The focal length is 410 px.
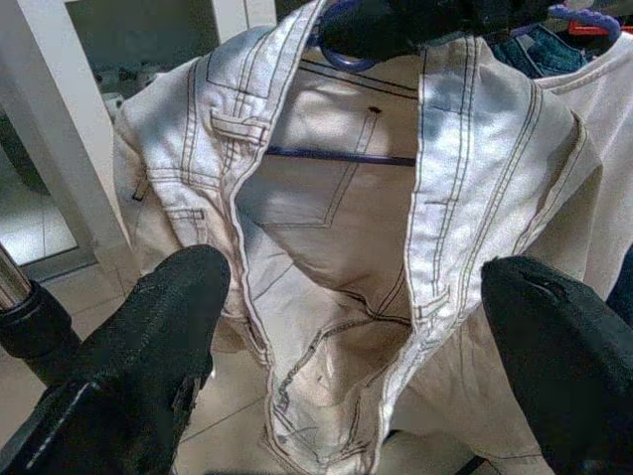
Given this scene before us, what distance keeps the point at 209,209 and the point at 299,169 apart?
0.077 metres

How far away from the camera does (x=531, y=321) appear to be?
0.079m

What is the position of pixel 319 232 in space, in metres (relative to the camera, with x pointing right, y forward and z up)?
(0.003, 0.360, 0.005)

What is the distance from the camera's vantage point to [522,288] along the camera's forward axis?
0.082 meters

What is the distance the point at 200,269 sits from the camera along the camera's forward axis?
8.5 centimetres

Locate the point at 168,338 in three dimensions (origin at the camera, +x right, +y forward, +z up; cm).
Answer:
(-2.5, 6.9, -1.7)

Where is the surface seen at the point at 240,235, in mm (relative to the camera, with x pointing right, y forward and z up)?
(-48, 259, 2)

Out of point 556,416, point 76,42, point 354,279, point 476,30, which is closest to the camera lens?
point 556,416

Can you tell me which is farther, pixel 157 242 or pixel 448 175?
pixel 157 242

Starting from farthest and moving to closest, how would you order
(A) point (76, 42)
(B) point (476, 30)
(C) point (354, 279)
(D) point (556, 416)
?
(A) point (76, 42)
(C) point (354, 279)
(B) point (476, 30)
(D) point (556, 416)

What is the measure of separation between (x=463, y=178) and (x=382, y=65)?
83 millimetres

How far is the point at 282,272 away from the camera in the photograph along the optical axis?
394mm

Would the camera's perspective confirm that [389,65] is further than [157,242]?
No

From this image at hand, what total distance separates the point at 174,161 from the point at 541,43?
350 mm

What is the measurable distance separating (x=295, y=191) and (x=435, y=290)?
5.45 inches

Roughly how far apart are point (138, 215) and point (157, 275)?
25.5 centimetres

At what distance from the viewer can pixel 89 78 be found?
669 mm

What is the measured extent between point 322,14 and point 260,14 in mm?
633

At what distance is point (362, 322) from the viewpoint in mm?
435

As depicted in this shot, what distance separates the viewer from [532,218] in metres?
0.263

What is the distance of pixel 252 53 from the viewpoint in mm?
228

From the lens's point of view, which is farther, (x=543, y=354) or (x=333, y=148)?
(x=333, y=148)

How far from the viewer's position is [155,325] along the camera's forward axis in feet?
0.218
